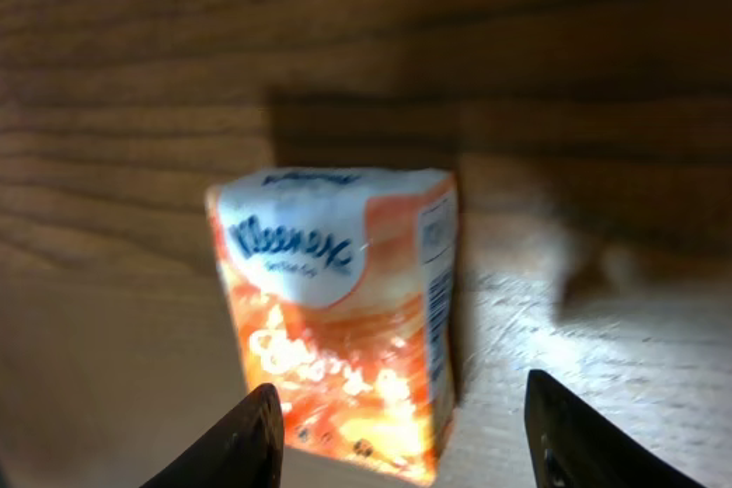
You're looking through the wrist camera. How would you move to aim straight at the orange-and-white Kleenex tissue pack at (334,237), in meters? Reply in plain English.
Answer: To line the gripper up with the orange-and-white Kleenex tissue pack, it should move 0.011 m left and 0.036 m up.
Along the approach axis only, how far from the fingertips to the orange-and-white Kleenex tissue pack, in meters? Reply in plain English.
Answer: Ignoring sideways offset, the orange-and-white Kleenex tissue pack is ahead of the fingertips along the gripper's axis by 0.010 m.
